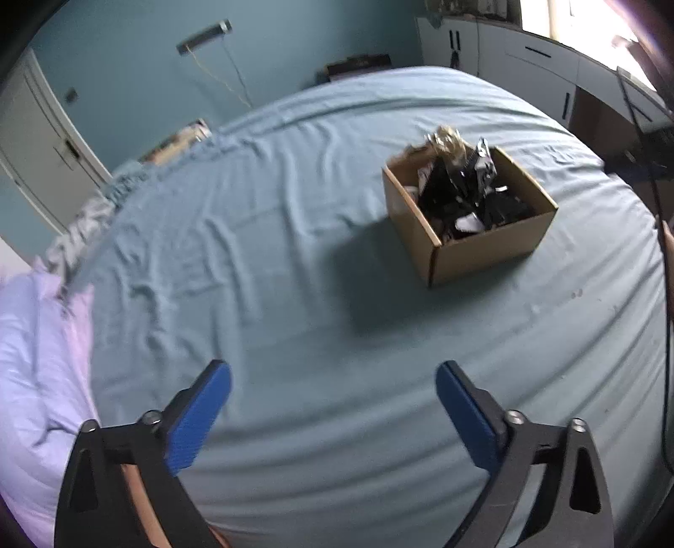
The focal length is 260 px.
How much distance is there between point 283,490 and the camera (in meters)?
0.20

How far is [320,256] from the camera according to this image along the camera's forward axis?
32.2 cm

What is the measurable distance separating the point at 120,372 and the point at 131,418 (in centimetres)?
8.8

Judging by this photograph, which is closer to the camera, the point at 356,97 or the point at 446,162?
the point at 446,162

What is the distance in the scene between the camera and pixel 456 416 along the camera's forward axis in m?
0.09

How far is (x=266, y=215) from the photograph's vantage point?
1.269 feet

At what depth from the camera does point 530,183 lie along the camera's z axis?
0.737 ft

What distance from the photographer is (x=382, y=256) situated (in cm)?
30.3

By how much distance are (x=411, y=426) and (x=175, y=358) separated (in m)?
0.30

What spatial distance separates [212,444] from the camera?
0.749ft

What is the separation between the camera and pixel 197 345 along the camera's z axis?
296mm

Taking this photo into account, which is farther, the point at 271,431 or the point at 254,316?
the point at 254,316

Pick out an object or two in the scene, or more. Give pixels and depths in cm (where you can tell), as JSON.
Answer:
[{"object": "bright window", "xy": [581, 21]}, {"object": "wrinkled blue-grey sheet", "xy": [261, 261], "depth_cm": 33.9}, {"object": "white door", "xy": [38, 143]}, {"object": "wrinkled blue sheet", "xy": [261, 235], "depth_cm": 36.5}, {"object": "teal wall", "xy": [139, 63]}]

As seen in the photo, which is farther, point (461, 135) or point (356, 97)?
point (356, 97)

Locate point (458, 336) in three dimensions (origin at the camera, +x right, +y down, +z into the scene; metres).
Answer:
(0.124, 0.049, 0.238)

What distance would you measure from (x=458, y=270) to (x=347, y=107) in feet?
1.77

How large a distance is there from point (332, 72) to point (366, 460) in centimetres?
172.0

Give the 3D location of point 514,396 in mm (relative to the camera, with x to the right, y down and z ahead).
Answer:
(175, 106, 192)
